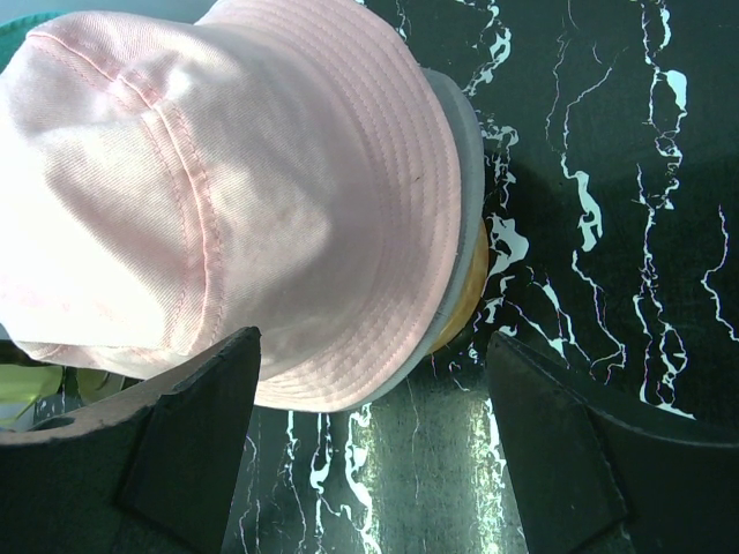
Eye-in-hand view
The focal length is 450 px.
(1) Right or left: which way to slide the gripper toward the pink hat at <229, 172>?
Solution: Left.
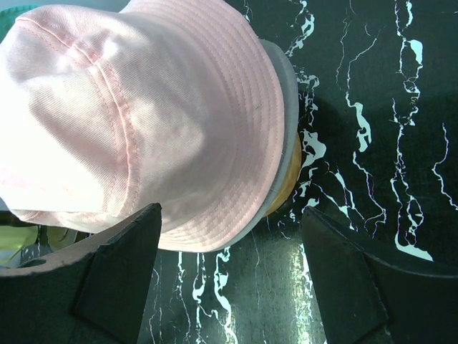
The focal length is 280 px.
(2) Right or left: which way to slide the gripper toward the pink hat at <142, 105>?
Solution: Left.
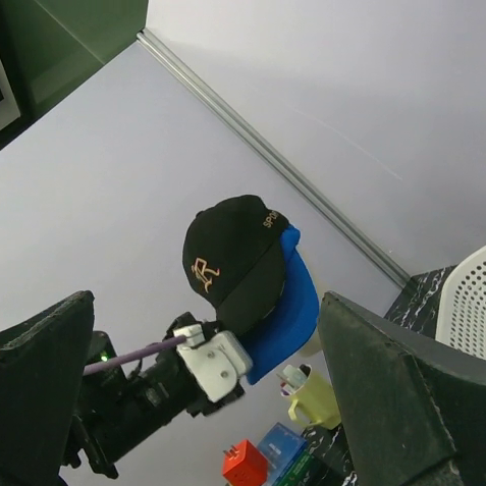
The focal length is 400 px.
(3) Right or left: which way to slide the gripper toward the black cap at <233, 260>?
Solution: Right.
